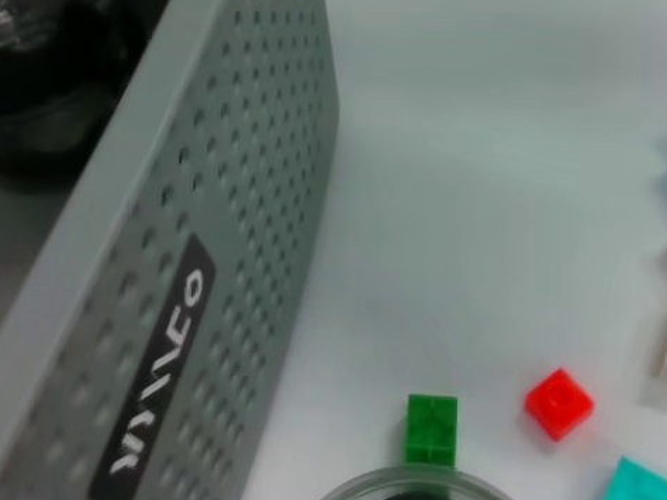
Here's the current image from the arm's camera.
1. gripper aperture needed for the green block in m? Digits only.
0.015
